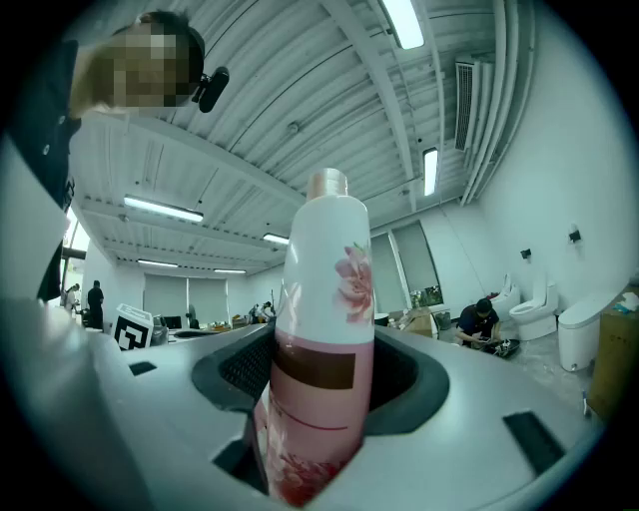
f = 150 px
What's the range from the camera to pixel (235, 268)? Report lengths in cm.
Maybe 518.7 cm.

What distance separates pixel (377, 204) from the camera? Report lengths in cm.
It's about 308.3 cm away.

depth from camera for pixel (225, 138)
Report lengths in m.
1.232 m or so.

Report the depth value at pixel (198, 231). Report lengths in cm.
Maybe 258.7 cm.

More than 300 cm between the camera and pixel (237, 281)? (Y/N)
Y

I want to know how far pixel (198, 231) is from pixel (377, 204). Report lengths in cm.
About 383.2 cm apart.

